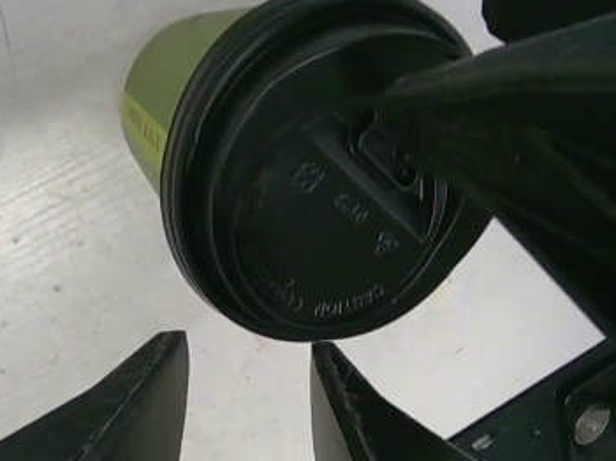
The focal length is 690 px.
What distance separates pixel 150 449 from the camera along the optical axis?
0.104 meters

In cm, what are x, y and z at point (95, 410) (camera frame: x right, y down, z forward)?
(-3.1, 2.6, 9.7)

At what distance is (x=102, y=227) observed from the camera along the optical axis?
0.862 ft

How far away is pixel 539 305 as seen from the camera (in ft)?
1.303

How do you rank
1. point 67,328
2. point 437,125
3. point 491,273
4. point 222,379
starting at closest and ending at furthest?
point 437,125 → point 67,328 → point 222,379 → point 491,273

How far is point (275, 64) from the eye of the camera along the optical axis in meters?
0.147

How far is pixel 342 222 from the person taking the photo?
0.166 metres

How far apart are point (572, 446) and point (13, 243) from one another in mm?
367

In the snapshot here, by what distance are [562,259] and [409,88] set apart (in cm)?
4.1

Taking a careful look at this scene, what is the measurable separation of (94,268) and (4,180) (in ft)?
0.158

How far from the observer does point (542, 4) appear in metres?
0.140

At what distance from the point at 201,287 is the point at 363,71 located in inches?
2.40

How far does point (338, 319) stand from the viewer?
177 mm

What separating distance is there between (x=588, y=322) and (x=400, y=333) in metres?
0.141

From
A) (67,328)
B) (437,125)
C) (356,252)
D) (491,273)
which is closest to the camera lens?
(437,125)

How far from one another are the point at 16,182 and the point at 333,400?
0.180m

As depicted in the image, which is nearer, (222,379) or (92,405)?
(92,405)

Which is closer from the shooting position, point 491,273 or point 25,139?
point 25,139

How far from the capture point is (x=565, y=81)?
0.096 m

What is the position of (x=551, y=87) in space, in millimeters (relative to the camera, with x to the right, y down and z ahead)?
(34, -20, 99)

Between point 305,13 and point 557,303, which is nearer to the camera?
point 305,13

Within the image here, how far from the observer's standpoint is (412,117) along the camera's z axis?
0.130 m

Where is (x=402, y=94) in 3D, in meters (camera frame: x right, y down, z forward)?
(0.017, -0.025, 0.129)
